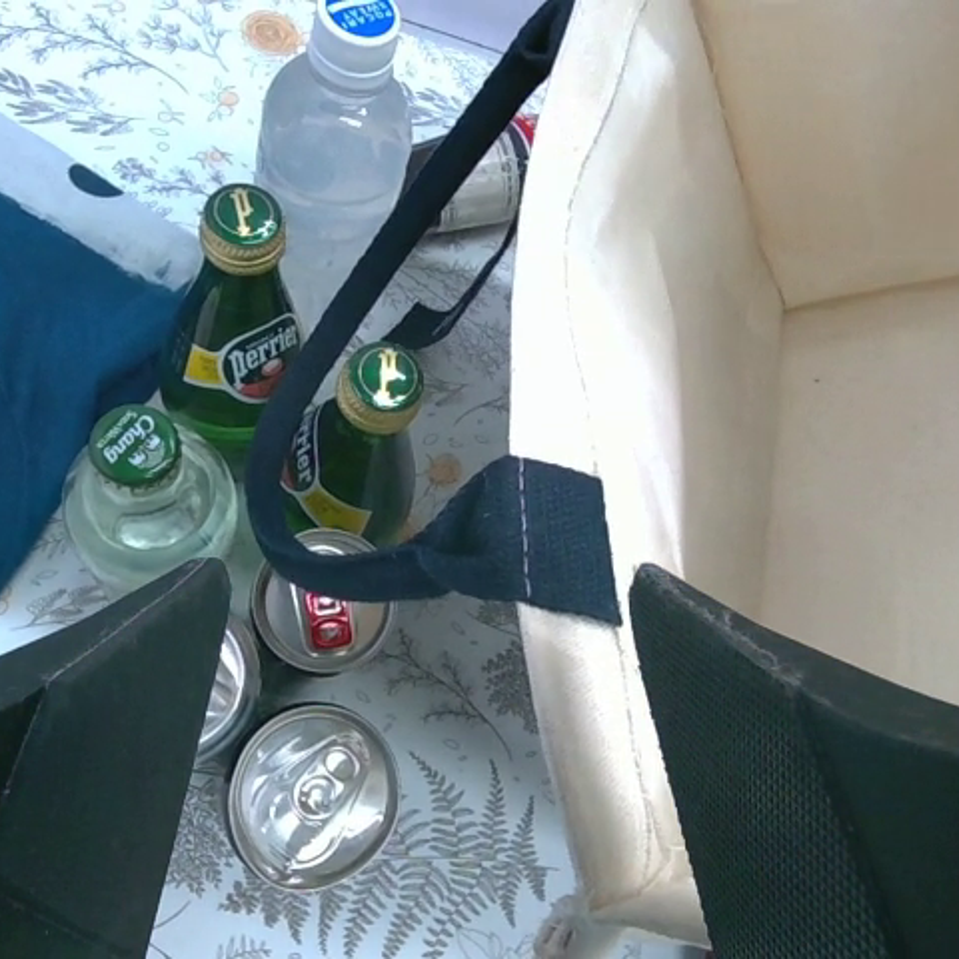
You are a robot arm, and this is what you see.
> Is the can @ (314, 788) small enough across to fit a 7 cm opening?
Yes
> Given the can @ (314, 788) and the bag @ (798, 304), return the one farther from the camera.
bag
